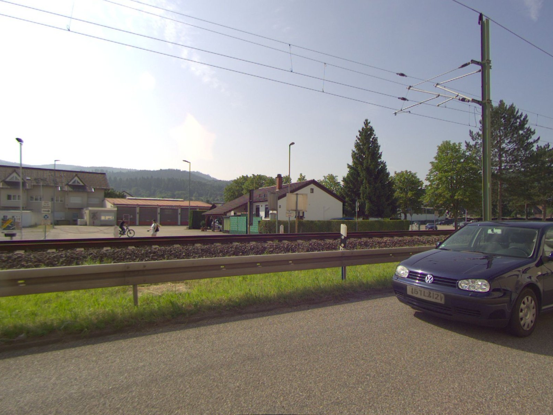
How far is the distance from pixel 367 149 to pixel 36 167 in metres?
69.9

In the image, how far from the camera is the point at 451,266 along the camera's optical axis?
5.66 m

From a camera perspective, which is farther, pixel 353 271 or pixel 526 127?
pixel 526 127

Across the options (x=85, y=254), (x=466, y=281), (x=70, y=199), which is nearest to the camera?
(x=466, y=281)

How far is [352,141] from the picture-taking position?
4407cm

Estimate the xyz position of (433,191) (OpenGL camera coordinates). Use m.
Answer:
(21.91, 2.14, -47.29)

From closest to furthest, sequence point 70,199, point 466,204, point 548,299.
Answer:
point 548,299 < point 466,204 < point 70,199

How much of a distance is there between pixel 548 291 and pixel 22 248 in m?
10.7

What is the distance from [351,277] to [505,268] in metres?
2.74

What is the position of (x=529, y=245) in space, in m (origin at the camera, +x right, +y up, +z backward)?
(4.90, -0.70, -6.57)

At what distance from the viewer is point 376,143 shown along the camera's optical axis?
42.9 m

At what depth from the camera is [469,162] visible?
4177 centimetres

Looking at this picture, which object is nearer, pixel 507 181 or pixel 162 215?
pixel 507 181

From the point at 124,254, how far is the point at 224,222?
3018 cm

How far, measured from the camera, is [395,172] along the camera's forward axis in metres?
51.3

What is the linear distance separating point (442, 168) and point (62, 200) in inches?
2860

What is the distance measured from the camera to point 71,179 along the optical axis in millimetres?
72872

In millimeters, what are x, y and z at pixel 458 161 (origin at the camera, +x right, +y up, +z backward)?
(22724, 5478, -42463)

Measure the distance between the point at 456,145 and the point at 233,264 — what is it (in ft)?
153

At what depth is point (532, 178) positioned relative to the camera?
43.9 m

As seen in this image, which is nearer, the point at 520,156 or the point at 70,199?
the point at 520,156

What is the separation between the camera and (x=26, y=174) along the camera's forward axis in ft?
237

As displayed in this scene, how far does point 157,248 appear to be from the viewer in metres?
9.19
